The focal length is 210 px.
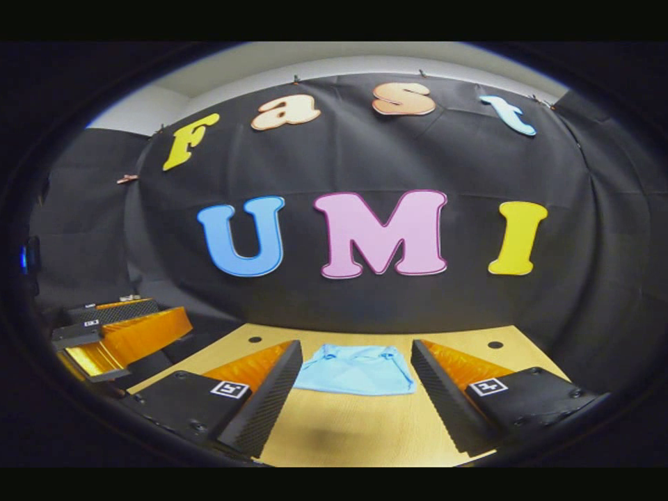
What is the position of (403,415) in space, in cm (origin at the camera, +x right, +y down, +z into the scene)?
(14.8, 42.7, 30.9)

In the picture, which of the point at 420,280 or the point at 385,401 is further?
the point at 420,280

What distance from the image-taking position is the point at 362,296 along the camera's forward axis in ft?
2.183

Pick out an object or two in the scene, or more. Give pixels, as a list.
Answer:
- table [353, 432]

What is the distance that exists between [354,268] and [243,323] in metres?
0.573

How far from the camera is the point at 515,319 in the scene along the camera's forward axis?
56.4 centimetres

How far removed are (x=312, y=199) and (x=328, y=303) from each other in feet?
1.278

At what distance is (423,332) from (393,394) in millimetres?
335

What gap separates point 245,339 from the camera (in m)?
0.743

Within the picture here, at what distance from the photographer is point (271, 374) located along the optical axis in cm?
8.9

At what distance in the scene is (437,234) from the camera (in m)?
0.550

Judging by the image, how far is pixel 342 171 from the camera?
0.556m

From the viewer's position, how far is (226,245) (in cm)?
68.7

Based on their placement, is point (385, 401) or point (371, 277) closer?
point (385, 401)

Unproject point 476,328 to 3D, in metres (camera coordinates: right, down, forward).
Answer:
(0.552, 0.333, 0.618)

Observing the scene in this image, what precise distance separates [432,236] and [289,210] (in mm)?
432

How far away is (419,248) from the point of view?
0.574 metres

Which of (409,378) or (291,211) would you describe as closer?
(409,378)
